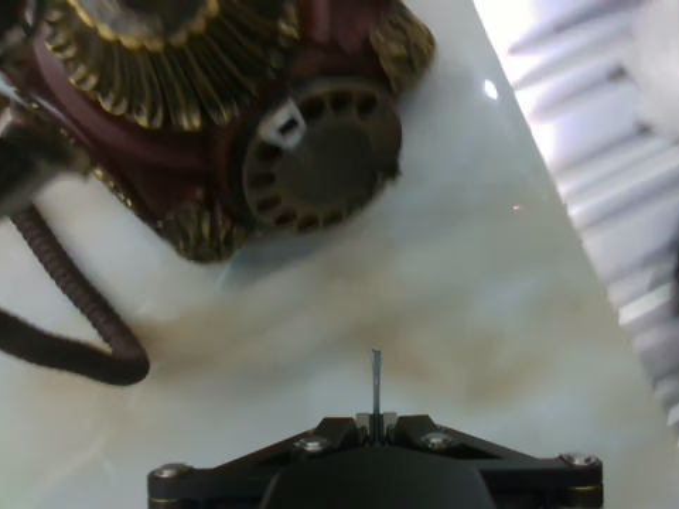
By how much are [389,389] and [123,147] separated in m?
0.21

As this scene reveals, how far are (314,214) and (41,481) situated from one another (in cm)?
24.5

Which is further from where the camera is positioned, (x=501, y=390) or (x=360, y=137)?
(x=501, y=390)

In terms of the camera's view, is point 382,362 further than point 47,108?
Yes

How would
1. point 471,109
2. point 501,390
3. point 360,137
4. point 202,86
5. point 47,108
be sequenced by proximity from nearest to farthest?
point 202,86 → point 360,137 → point 47,108 → point 471,109 → point 501,390

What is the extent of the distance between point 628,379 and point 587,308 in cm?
5.6

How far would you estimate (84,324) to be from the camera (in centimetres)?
38.5

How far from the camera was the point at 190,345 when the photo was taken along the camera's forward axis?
0.39 m

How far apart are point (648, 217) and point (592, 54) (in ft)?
0.35

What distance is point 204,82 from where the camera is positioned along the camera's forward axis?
25.2 cm

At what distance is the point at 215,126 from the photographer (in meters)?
0.27

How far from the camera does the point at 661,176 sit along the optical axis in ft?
1.26

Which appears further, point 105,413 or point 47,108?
point 105,413

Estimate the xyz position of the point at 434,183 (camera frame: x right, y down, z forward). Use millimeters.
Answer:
(57, -43, 379)

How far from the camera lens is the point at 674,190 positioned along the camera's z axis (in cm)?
38.5

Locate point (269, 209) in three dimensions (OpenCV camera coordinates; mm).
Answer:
(-31, -20, 291)

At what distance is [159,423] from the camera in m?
0.40

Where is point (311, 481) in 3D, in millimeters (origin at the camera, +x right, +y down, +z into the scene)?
(-4, 37, 106)

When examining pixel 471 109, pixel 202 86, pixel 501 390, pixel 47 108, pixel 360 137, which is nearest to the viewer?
pixel 202 86

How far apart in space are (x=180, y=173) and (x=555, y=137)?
21.9 cm

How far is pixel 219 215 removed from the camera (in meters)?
0.32

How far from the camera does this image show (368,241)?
1.256 feet

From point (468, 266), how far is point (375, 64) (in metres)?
0.14
